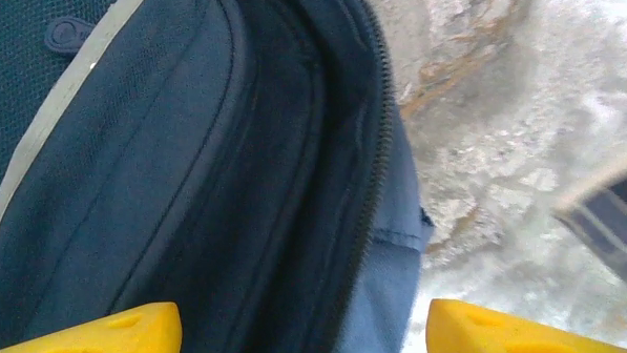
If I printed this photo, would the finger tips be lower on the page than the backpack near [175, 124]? yes
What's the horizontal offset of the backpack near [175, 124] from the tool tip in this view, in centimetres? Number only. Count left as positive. 3.8
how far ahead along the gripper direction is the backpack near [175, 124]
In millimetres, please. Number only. 53
